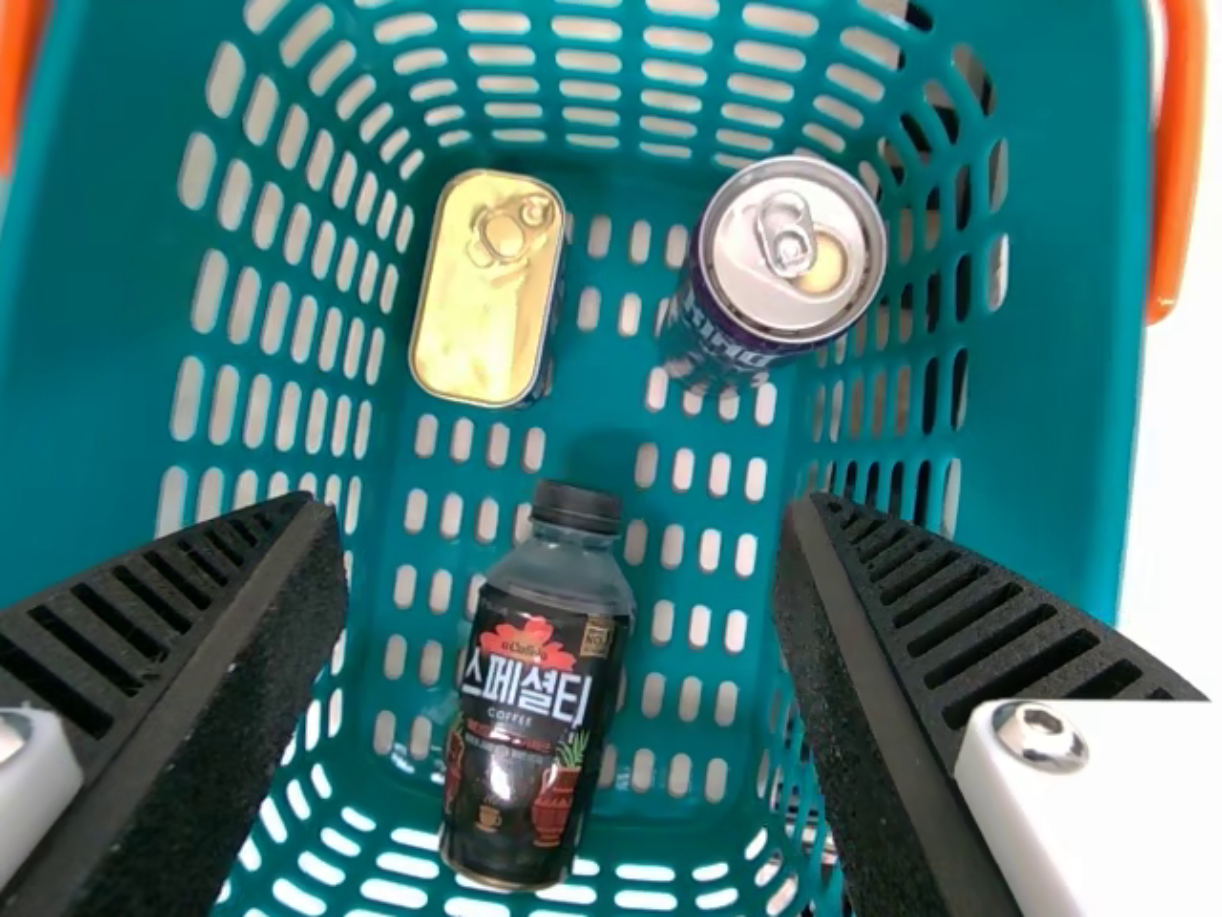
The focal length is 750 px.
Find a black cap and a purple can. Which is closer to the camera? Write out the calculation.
Black cap: pixel (562, 505), depth ~ 31.2 cm
Purple can: pixel (787, 253), depth ~ 21.6 cm
Comparison: 21.6 < 31.2
Answer: purple can
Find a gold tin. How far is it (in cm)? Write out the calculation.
Position in the image: (489, 285)
Edges: (471, 402), (505, 174)
Apparent span = sqrt((505 - 471)**2 + (402 - 174)**2) = 231 px
True span ~ 10.1 cm
Distance from the camera = focal length * true span / apparent span = 750 * 10.1 / 231 = 32.8 cm
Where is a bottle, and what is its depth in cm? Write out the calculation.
Position in the image: (558, 610)
Edges: (462, 671), (613, 703)
Apparent span = sqrt((613 - 462)**2 + (703 - 671)**2) = 154 px
True span ~ 6.4 cm
Distance from the camera = focal length * true span / apparent span = 750 * 6.4 / 154 = 31.2 cm
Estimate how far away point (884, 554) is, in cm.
10.2
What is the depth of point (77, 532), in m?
0.192
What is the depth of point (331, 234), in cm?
29.4
